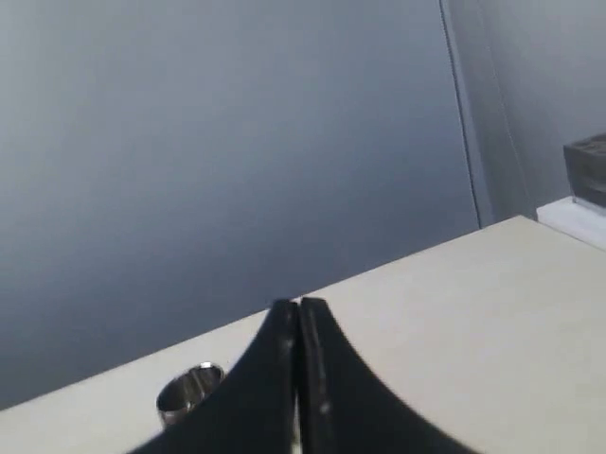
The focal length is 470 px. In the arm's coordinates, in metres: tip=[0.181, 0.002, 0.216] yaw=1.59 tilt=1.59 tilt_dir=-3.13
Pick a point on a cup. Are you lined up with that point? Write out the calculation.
Cup: pixel (190, 390)
Going straight down, the gripper lands: below the image
Error right in the image ≈ -0.188 m
Error up in the image ≈ 0.285 m
Image right, in the arm's axes = (cos(yaw), sin(yaw)) = (cos(1.59), sin(1.59)) = (-0.019, 1.000)
Image up, in the arm's axes = (-sin(yaw), cos(yaw)) = (-1.000, -0.019)
Move = error right * image right + error up * image up = -0.188 * (-0.019, 1.000) + 0.285 * (-1.000, -0.019) = (-0.281, -0.193) m
Target = tip + move = (0.181, 0.002) + (-0.281, -0.193) = (-0.100, -0.191) m
Length of the move = sqrt((-0.281)^2 + (-0.193)^2) = 0.341 m
Lined up (within 0.02 m)? 0.341 >= 0.02, so no
